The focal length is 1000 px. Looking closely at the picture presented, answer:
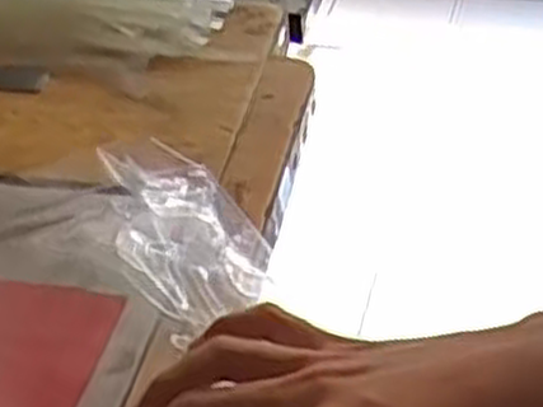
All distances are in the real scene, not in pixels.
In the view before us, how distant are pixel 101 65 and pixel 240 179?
16.6cm

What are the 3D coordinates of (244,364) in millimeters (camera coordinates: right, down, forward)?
(-10, 60, 380)

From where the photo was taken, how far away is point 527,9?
255.2 centimetres

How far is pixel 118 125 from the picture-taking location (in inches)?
24.47

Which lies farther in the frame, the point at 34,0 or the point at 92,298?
the point at 34,0

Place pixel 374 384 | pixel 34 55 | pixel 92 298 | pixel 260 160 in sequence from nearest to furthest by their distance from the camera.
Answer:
pixel 374 384 → pixel 92 298 → pixel 260 160 → pixel 34 55

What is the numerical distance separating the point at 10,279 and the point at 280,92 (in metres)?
0.21

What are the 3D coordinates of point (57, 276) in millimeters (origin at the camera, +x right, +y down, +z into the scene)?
(-109, 37, 512)

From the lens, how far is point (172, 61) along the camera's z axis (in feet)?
2.21

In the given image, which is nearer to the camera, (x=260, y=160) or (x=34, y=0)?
(x=260, y=160)

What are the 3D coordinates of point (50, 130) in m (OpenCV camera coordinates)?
(-0.139, -0.046, 0.624)

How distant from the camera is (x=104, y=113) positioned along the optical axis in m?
0.63

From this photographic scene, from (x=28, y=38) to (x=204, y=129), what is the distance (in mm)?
160

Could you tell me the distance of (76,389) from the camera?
45.6cm

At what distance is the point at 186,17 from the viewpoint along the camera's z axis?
2.294 feet

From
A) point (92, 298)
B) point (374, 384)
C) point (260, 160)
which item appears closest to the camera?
point (374, 384)

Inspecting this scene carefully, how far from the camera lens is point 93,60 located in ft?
2.22

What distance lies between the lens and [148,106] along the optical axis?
63.7cm

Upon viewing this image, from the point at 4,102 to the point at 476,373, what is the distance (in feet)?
1.33

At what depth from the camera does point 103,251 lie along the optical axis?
0.52 m

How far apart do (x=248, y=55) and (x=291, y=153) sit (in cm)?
11.3

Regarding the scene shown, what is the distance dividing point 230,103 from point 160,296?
169 millimetres

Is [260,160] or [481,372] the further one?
[260,160]
